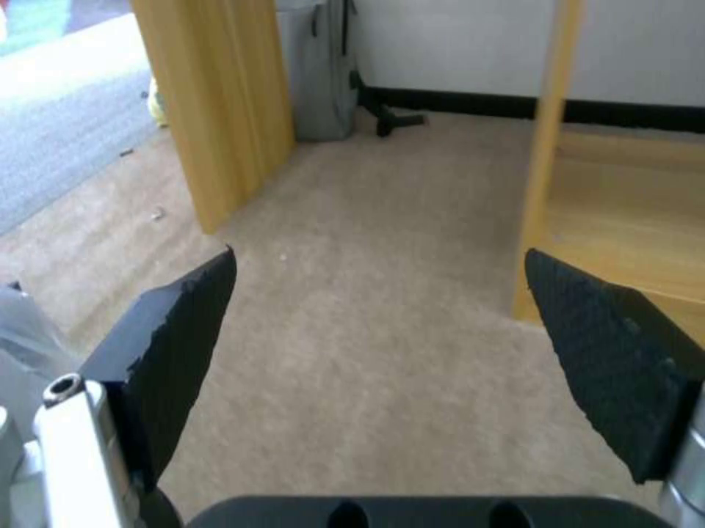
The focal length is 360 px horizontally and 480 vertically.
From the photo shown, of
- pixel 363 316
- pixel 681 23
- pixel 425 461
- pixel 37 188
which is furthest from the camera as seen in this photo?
pixel 37 188

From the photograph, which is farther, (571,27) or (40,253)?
(40,253)

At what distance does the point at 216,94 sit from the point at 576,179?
0.755 m

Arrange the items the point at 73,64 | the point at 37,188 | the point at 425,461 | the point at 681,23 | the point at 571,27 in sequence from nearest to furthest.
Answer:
1. the point at 571,27
2. the point at 425,461
3. the point at 681,23
4. the point at 37,188
5. the point at 73,64

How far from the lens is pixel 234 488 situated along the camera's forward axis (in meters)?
0.465

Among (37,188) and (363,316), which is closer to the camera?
(363,316)

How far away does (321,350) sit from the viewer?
1.942ft

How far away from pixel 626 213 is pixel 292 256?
0.608 m

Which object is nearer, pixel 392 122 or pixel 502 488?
pixel 502 488

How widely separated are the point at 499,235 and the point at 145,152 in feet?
3.702

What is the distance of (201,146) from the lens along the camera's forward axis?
0.776m

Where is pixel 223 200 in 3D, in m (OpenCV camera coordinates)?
(-0.313, -0.114, 0.862)

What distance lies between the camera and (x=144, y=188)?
3.382ft

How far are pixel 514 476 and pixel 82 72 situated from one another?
8.390 ft

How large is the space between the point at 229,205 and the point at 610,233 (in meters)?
0.784

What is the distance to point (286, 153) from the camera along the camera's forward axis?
3.511 ft

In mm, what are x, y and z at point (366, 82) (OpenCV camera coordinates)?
(44, -455, 1192)

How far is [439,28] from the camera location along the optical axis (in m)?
1.027

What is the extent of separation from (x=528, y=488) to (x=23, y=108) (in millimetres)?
2285

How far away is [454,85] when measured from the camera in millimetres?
1080

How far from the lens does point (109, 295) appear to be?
0.742m

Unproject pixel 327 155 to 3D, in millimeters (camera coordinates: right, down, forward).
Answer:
(-75, -235, 1038)

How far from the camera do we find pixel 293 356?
59.2 cm
